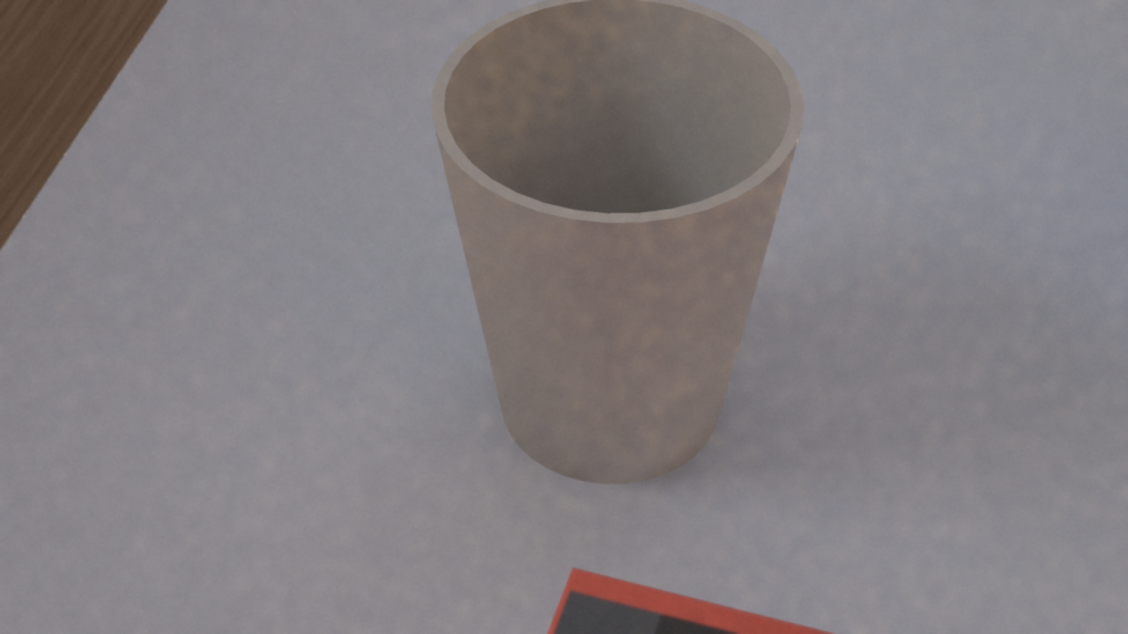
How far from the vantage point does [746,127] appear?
418mm

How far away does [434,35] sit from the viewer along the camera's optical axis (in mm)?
581

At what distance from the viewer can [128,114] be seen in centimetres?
55.2

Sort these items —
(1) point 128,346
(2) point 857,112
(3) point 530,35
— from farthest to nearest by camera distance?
(2) point 857,112, (1) point 128,346, (3) point 530,35

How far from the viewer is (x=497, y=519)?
0.434 meters

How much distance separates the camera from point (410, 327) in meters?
0.483

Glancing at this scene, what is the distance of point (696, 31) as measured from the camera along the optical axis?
1.370ft

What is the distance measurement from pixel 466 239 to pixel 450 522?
0.079 m

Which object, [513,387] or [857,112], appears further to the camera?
[857,112]

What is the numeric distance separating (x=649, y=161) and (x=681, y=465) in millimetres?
80

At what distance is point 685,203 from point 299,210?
13.3cm

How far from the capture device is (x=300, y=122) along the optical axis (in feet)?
1.799

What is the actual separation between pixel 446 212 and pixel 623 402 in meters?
0.127

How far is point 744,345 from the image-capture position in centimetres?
47.7

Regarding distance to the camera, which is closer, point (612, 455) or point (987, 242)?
point (612, 455)

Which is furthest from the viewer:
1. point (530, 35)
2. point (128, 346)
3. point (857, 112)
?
point (857, 112)

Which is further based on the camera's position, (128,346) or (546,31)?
(128,346)

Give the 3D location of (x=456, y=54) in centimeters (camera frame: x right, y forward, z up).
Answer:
(-2.5, 40.3, 6.2)

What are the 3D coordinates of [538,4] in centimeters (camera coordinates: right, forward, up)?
(-0.6, 41.7, 7.6)

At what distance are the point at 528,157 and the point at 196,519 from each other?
125 mm

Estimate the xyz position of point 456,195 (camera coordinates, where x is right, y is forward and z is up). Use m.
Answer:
(-0.025, 0.388, 0.028)

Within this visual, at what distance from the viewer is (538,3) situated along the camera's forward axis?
0.418m

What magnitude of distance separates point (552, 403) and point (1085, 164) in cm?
21.1
